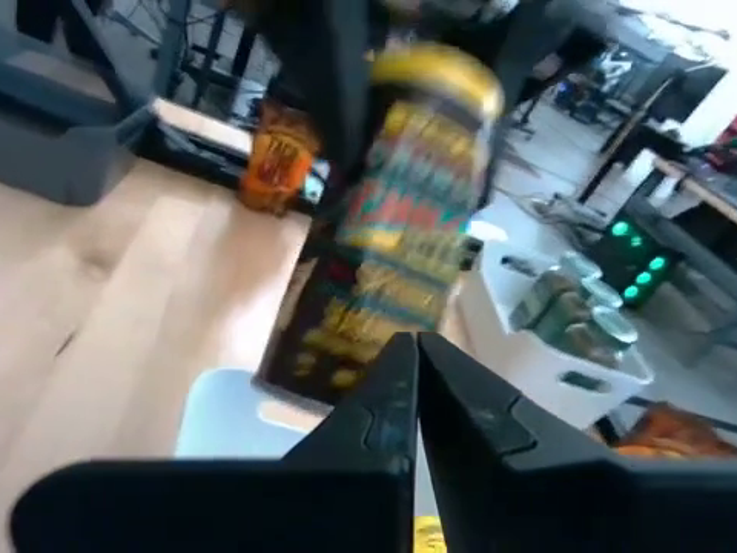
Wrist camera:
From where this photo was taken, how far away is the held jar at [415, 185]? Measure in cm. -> Approx. 13.9 cm
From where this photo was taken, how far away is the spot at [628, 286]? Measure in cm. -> Approx. 327.9 cm
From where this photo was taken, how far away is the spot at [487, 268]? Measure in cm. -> Approx. 59.4 cm
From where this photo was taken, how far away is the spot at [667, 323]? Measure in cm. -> Approx. 340.8 cm
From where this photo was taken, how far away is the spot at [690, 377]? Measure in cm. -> Approx. 290.7 cm
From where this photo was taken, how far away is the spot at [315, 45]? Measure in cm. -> Approx. 15.2 cm
